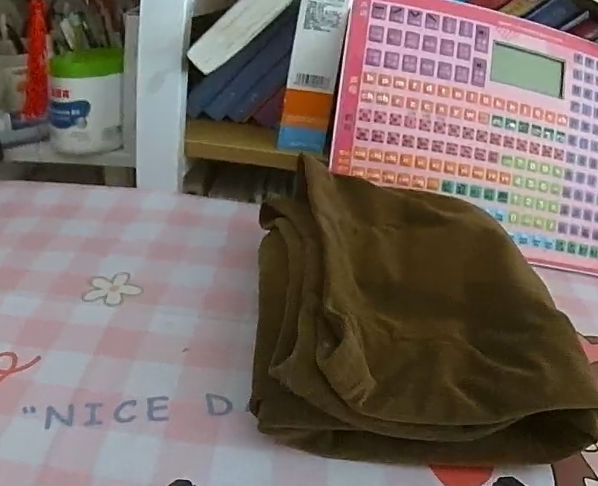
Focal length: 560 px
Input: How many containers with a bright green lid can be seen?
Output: Just one
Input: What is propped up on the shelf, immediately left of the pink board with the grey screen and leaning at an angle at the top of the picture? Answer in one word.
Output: Books
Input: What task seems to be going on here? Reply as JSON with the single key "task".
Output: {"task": "folding clothes"}
Input: From the camera's point of view, is the brown garment at <403, 324> or the surface at <534, 171> farther away? Answer in a sentence.
Output: Ranking the surface at <534, 171> and the brown garment at <403, 324> by depth, the farther comes out as the surface at <534, 171>.
Input: how about the surface at <3, 235>, is it farther than 69 cm from the camera
Return a boolean.
Output: False
